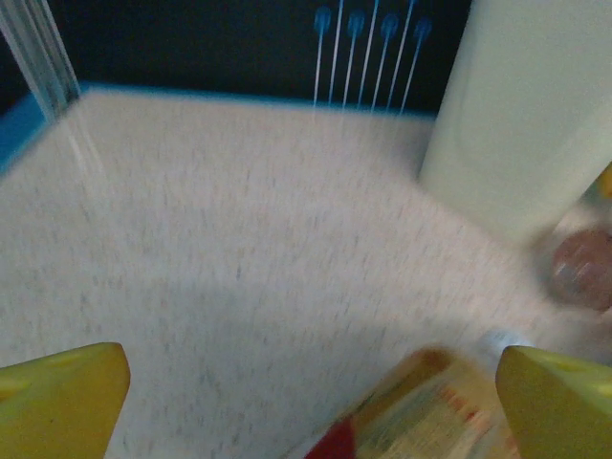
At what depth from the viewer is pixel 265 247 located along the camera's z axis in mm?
285

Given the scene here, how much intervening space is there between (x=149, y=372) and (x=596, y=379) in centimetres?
21.2

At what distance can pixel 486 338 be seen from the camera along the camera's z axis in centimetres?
19.8

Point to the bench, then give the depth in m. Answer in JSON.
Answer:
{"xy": [239, 239], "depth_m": 0.289}

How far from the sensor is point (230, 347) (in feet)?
0.748

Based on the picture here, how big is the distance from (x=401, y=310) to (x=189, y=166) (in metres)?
0.227

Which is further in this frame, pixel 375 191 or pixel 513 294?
pixel 375 191

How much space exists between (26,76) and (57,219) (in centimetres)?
24.1

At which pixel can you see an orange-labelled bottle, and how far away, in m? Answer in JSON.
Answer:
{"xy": [421, 411], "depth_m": 0.148}

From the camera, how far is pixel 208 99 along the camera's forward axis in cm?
43.5

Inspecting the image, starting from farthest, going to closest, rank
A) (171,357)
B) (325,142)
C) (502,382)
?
(325,142) → (171,357) → (502,382)

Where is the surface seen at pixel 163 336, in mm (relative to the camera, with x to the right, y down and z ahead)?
(-89, 66, 230)

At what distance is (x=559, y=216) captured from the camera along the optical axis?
0.282 m

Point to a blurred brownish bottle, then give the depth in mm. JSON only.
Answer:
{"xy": [583, 273], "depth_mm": 243}

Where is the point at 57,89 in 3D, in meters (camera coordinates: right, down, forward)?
(-0.297, -0.167, 0.440)

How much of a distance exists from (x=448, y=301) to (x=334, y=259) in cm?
8.6

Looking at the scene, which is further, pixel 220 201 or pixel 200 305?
pixel 220 201

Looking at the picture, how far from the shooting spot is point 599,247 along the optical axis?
233 mm

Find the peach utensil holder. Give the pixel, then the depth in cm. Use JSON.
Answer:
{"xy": [516, 105], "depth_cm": 24.4}

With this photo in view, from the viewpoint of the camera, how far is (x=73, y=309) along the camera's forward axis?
23.8 centimetres

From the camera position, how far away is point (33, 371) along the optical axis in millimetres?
74
